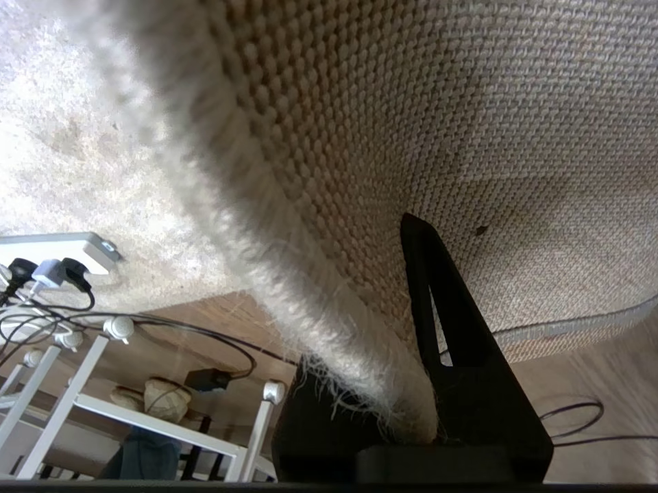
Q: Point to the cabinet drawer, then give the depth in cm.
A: The camera can't see the cabinet drawer from here.
